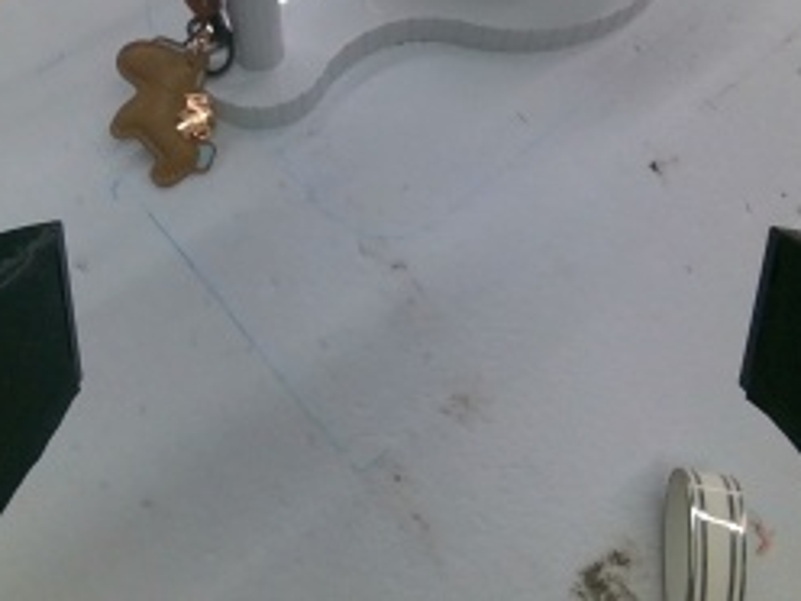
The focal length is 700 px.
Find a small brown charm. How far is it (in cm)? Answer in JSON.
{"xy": [166, 117], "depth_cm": 27.5}
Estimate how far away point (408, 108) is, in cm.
29.4
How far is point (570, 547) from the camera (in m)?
0.23
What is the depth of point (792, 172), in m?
0.28
